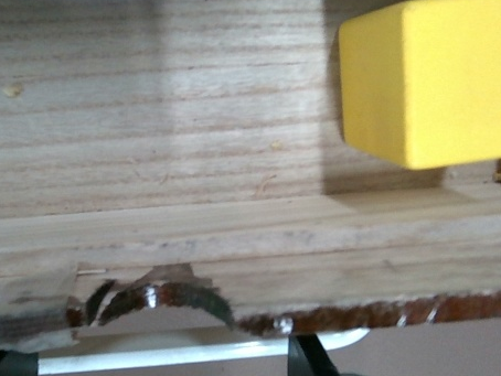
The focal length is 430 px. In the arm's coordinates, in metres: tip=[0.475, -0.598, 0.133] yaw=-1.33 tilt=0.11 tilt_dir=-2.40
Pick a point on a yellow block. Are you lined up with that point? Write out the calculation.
Yellow block: at (439, 71)
Spot straight below the gripper: (162, 348)
Offset right in the picture ≈ 0.083 m
Offset up in the picture ≈ 0.099 m
Picture right, in the arm's axes = (cos(yaw), sin(yaw)) = (cos(-1.33), sin(-1.33)) = (0.238, -0.971)
Picture up, in the arm's axes = (-sin(yaw), cos(yaw)) = (0.971, 0.238)
Move = offset right × picture right + offset up × picture up = 0.083 × (0.238, -0.971) + 0.099 × (0.971, 0.238) = (0.116, -0.057) m
New position = tip + move = (0.475, -0.598) + (0.116, -0.057) = (0.591, -0.655) m
Length of the move = √(0.116² + (-0.057)²) = 0.129 m
Lined up (within 0.02 m)? 0.129 ≥ 0.02, so no
